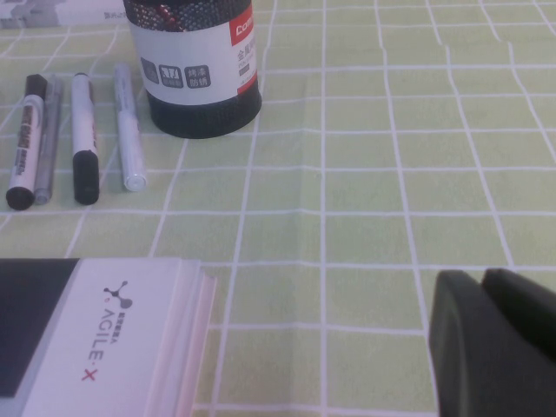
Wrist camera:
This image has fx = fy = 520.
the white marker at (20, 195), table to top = 1.5cm
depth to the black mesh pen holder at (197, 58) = 32.5cm
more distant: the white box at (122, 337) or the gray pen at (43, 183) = The gray pen
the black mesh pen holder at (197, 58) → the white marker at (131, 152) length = 7.4cm
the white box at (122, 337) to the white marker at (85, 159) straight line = 14.3cm
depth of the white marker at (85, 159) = 33.6cm
